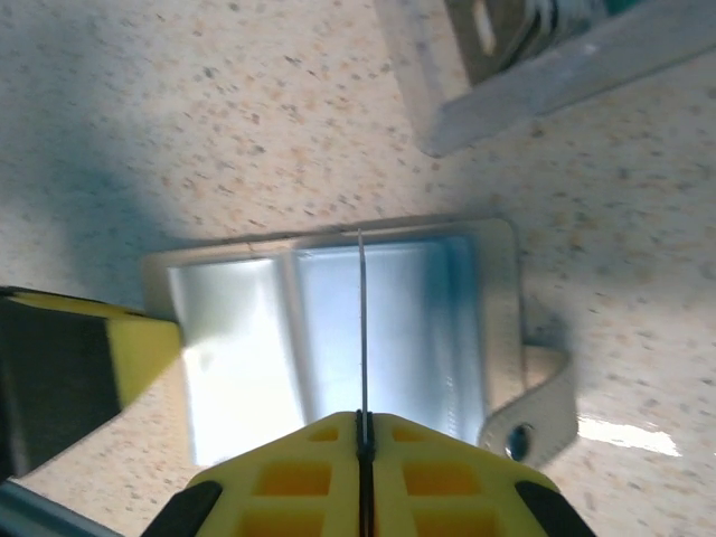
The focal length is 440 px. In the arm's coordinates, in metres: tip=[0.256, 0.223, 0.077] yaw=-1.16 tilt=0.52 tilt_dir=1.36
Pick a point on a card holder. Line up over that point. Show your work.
Card holder: at (431, 324)
Spot straight below the gripper: (447, 341)
Error right in the picture ~ -0.007 m
Error up in the picture ~ 0.005 m
Picture right, in the arm's axes = (cos(yaw), sin(yaw)) = (cos(-1.16), sin(-1.16)) = (0.399, -0.917)
Picture up, in the arm's axes = (-sin(yaw), cos(yaw)) = (0.917, 0.399)
Move = error right * picture right + error up * picture up = -0.007 * (0.399, -0.917) + 0.005 * (0.917, 0.399) = (0.002, 0.008) m
Target = tip + move = (0.256, 0.223) + (0.002, 0.008) = (0.258, 0.231) m
Distance to move = sqrt(0.002**2 + 0.008**2) = 0.008 m
Lined up already (within 0.02 m)? 0.008 < 0.02, so yes
